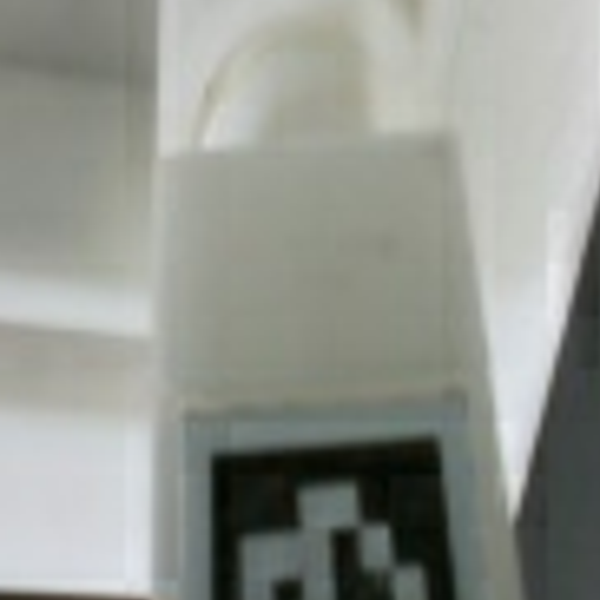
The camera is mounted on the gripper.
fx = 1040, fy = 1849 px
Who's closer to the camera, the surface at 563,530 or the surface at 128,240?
the surface at 128,240
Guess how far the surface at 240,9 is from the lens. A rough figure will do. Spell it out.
one hundred nineteen millimetres
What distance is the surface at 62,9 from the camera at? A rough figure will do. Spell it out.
one hundred forty-five millimetres
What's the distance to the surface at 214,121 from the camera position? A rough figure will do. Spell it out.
one hundred twenty-three millimetres
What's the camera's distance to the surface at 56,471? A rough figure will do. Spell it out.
one hundred thirty-nine millimetres
